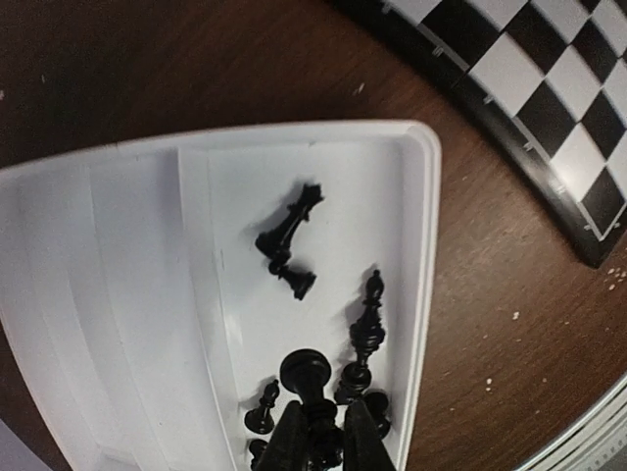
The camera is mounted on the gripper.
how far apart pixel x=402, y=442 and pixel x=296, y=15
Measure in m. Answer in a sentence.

Going straight from pixel x=402, y=442 to pixel x=296, y=15 covers 0.235 m.

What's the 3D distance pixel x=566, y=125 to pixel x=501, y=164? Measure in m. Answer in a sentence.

From pixel x=566, y=125 to pixel x=501, y=164 it is 0.045 m.

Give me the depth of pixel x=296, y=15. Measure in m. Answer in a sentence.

In camera coordinates, pixel x=296, y=15 has a depth of 0.141 m.

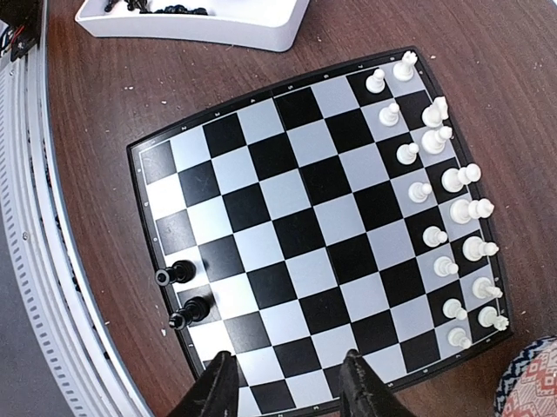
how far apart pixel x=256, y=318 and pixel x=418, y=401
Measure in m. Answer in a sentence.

Going straight from pixel x=256, y=318 to pixel x=418, y=401 covers 0.173 m.

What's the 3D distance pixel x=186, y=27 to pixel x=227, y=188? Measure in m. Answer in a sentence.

From pixel x=186, y=27 to pixel x=227, y=188 it is 0.166 m.

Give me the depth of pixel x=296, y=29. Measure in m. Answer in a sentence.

In camera coordinates, pixel x=296, y=29 has a depth of 0.242 m.

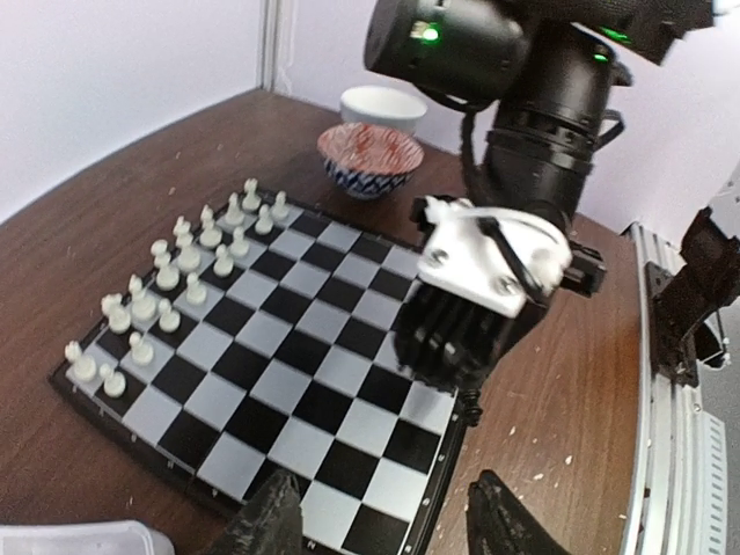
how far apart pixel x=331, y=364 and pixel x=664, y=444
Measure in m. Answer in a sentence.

Going straight from pixel x=331, y=364 to pixel x=664, y=444 covers 0.309 m.

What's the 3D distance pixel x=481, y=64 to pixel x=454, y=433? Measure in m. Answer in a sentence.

From pixel x=481, y=64 to pixel x=454, y=433 it is 0.217 m.

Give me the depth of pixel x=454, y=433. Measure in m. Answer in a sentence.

In camera coordinates, pixel x=454, y=433 has a depth of 0.241 m.

